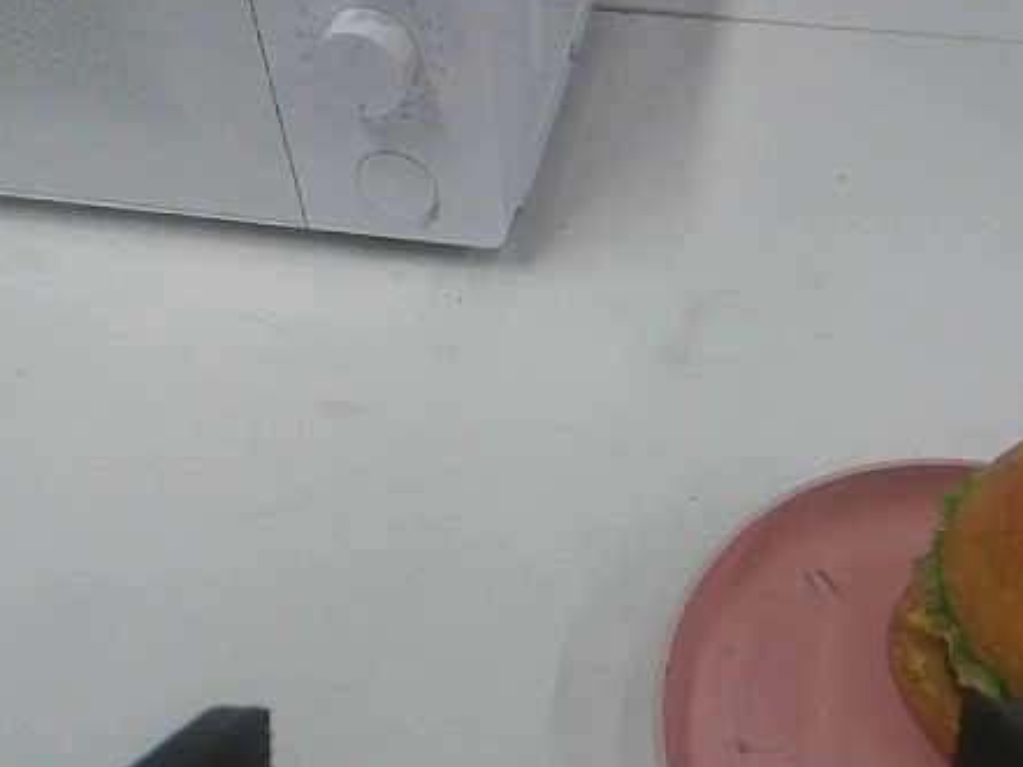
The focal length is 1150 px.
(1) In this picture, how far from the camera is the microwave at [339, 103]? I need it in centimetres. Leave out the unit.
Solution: 45.1
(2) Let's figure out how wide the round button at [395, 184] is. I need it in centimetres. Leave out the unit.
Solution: 3.5
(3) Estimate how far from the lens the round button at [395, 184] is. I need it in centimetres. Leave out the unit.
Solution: 49.7
